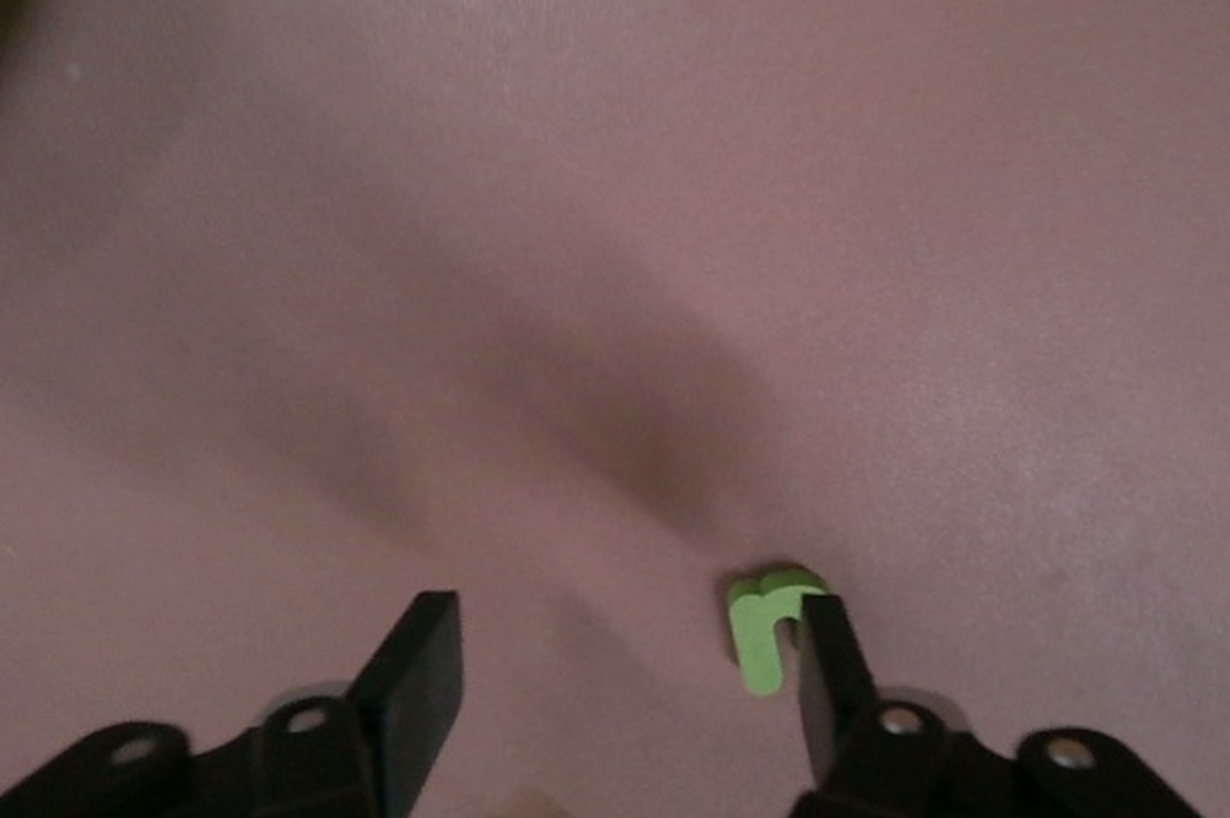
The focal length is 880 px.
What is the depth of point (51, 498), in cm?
19.3
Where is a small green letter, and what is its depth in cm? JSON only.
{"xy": [762, 601], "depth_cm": 18.9}
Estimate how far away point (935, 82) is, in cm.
18.0
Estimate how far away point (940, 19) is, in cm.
17.8
